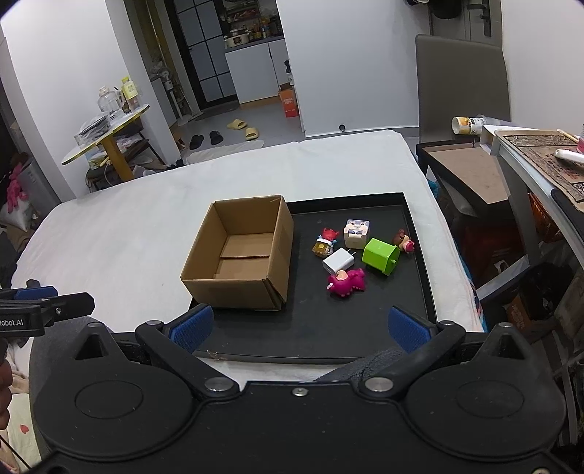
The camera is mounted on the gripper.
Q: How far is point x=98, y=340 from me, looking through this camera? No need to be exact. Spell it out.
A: Seven centimetres
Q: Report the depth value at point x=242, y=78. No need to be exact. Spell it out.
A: Two hundred forty-three centimetres
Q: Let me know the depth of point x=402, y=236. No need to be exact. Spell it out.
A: Forty-five centimetres
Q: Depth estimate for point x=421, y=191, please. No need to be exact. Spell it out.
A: Fifty-eight centimetres
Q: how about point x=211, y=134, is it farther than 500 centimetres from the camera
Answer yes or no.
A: No
